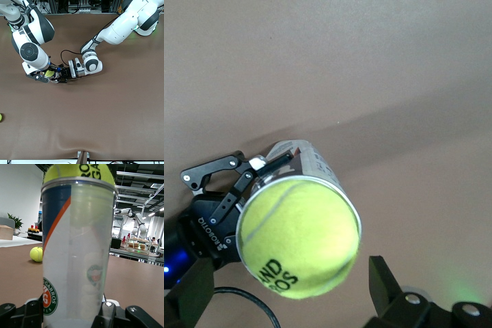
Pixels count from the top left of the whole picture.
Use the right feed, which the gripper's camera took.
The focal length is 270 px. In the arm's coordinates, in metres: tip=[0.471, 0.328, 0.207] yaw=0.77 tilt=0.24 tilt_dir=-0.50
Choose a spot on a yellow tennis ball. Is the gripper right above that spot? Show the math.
Yellow tennis ball: pixel (297, 236)
Spot straight below the gripper: (291, 258)
Error right in the image ≈ 0.004 m
Error up in the image ≈ 0.016 m
Image right, in the arm's axes = (cos(yaw), sin(yaw)) = (cos(0.77), sin(0.77)) = (0.718, 0.696)
Image up, in the arm's axes = (-sin(yaw), cos(yaw)) = (-0.696, 0.718)
Move = error right × image right + error up × image up = 0.004 × (0.718, 0.696) + 0.016 × (-0.696, 0.718) = (-0.008, 0.014) m
Target = tip + move = (0.471, 0.328) + (-0.008, 0.014) = (0.463, 0.342) m
Distance to move = √((-0.008)² + 0.014²) = 0.016 m
Lined up (within 0.02 m)? 0.016 < 0.02, so yes
